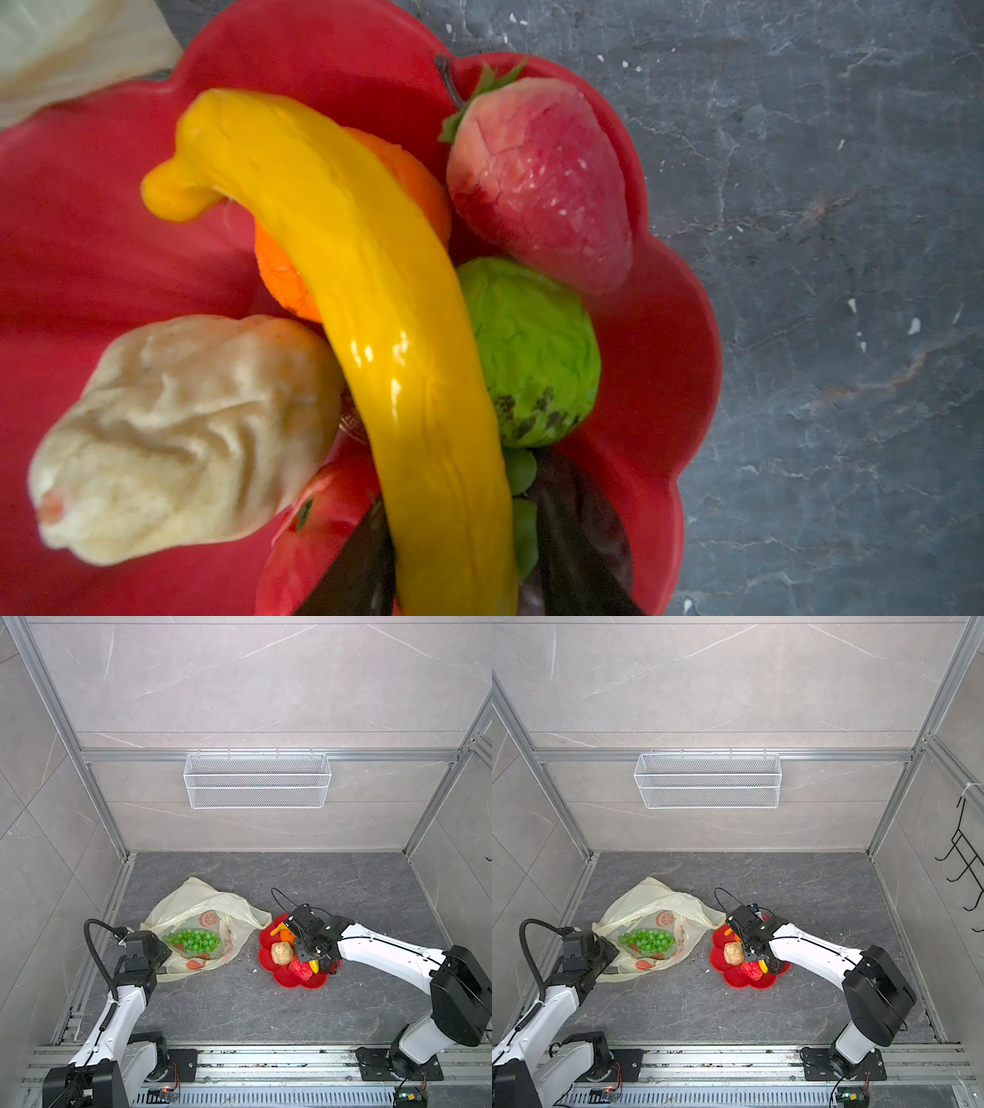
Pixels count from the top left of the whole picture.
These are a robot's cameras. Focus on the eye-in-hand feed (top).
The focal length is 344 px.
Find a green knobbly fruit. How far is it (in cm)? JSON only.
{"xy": [531, 353], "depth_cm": 10.3}
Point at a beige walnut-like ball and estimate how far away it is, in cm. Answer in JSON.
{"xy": [175, 432], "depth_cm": 8.4}
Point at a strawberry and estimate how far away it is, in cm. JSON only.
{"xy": [537, 181], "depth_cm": 9.5}
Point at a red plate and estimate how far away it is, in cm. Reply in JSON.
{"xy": [80, 240], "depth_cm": 11.0}
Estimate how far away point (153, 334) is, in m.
0.101
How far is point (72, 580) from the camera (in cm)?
11.2
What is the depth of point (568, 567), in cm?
6.7
